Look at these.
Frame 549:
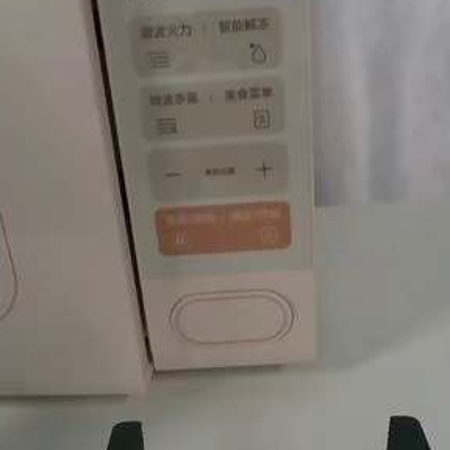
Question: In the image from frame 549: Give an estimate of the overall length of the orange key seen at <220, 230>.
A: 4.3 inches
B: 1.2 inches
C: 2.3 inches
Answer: C

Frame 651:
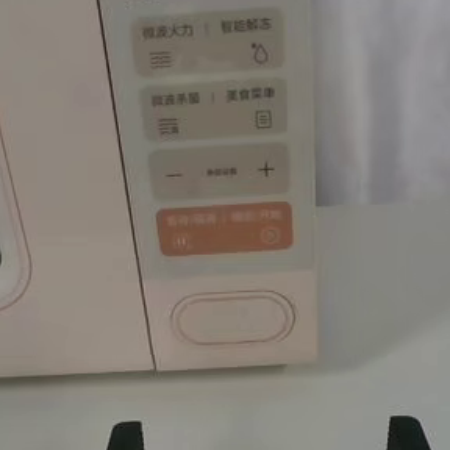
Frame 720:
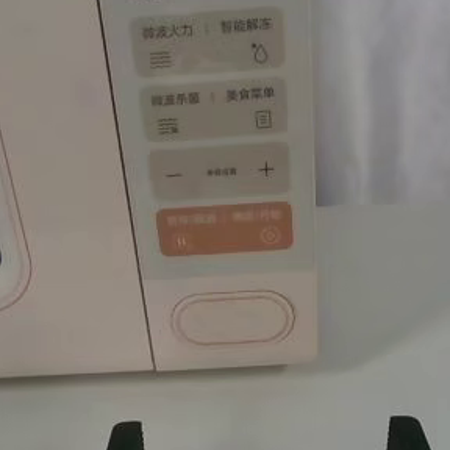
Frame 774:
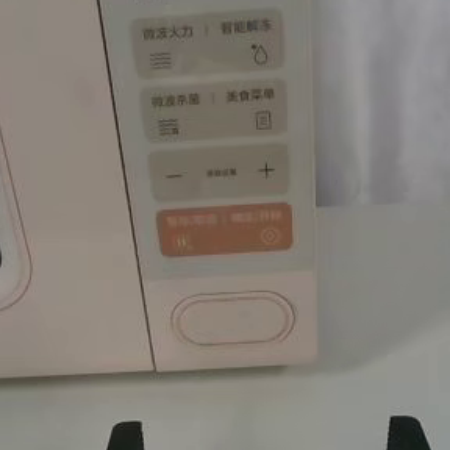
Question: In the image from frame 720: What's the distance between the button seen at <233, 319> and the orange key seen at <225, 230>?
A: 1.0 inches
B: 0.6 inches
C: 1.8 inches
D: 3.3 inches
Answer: C

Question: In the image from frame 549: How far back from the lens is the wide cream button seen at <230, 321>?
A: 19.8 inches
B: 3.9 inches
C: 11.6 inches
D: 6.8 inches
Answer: C

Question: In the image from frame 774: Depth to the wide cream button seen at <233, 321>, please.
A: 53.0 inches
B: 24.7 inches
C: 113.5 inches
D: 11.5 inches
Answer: D

